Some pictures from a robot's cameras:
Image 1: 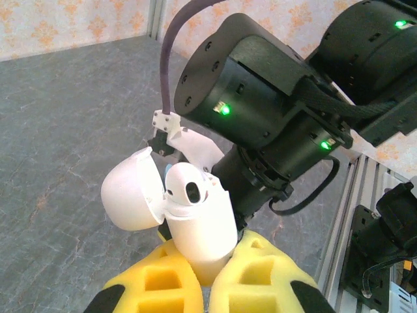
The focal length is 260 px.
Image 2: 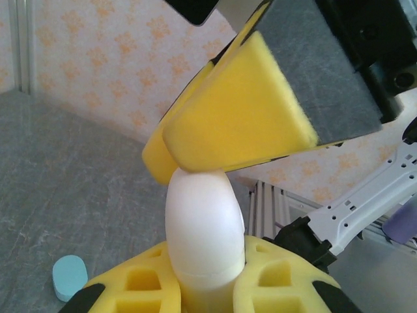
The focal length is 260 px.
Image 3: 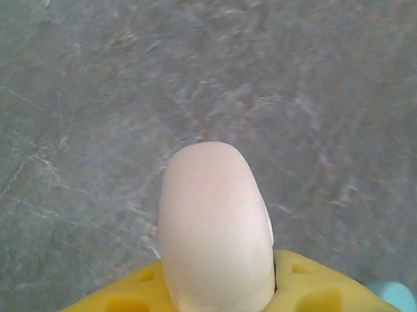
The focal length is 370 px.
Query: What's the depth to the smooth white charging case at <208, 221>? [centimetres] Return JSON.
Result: {"estimate_cm": 6.6}
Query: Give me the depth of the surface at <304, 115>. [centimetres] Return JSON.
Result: {"estimate_cm": 25.9}
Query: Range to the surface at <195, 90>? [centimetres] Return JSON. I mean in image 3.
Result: {"estimate_cm": 21.6}
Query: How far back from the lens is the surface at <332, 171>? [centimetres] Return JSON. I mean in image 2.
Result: {"estimate_cm": 69.0}
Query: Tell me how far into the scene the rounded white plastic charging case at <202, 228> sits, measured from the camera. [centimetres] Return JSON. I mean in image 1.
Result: {"estimate_cm": 7.1}
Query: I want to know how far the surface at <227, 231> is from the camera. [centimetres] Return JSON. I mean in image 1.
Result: {"estimate_cm": 7.4}
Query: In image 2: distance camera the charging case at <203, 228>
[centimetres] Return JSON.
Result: {"estimate_cm": 6.3}
